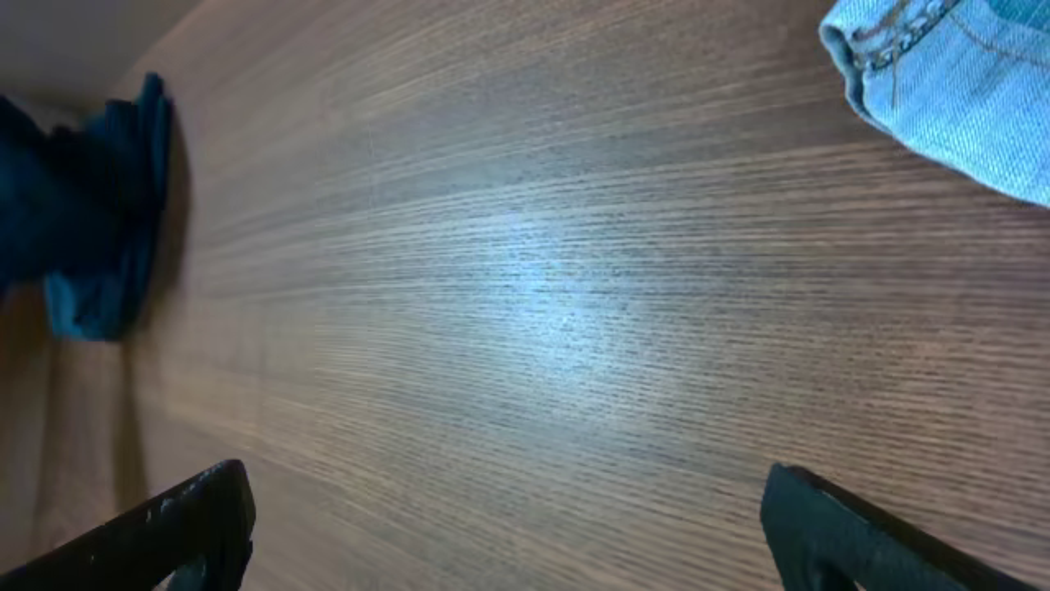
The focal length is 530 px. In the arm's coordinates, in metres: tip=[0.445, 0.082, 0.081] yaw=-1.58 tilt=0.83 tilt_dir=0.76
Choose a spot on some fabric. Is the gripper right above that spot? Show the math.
Fabric: pixel (942, 59)
Where the gripper would land: (696, 437)
Offset right in the picture ≈ 0.068 m
Offset up in the picture ≈ 0.093 m
Picture right, in the arm's axes = (cos(yaw), sin(yaw)) = (cos(-1.58), sin(-1.58)) = (-0.009, -1.000)
Picture up, in the arm's axes = (-sin(yaw), cos(yaw)) = (1.000, -0.009)
Move = offset right · picture right + offset up · picture up = 0.068 · (-0.009, -1.000) + 0.093 · (1.000, -0.009) = (0.092, -0.069) m
Goal = tip + move = (0.445, 0.082) + (0.092, -0.069) = (0.537, 0.013) m
Length of the move = √(0.092² + (-0.069)²) = 0.115 m
Lined up (within 0.02 m)? 0.115 ≥ 0.02, so no
